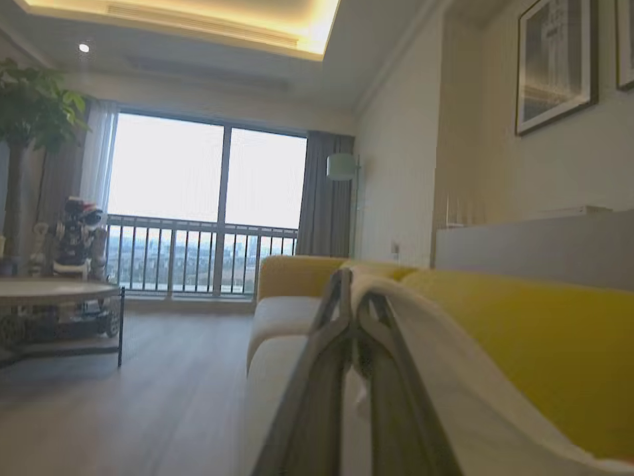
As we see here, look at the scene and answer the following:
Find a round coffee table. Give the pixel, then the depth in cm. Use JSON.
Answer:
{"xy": [25, 291], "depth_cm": 153.3}

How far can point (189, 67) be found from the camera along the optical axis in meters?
3.068

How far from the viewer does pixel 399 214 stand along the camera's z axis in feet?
7.205

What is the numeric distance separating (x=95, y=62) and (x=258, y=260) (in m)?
2.421

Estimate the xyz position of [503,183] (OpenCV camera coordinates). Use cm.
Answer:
(95.4, -27.8, 156.8)

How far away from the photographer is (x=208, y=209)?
3371 mm

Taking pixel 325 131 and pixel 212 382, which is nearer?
pixel 212 382

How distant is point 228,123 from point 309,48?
1.214 m

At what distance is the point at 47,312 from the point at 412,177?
2411mm

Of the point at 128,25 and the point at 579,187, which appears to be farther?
the point at 128,25

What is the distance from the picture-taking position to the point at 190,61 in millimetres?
2962

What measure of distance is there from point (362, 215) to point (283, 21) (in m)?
1.724

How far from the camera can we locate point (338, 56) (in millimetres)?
2628

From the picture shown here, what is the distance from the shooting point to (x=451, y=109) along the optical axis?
1778mm

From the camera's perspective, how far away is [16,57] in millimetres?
2741

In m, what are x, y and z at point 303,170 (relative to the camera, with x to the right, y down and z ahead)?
(-0.138, -0.712, 3.427)

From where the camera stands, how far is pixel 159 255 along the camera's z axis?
10.760ft

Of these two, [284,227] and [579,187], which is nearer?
[579,187]
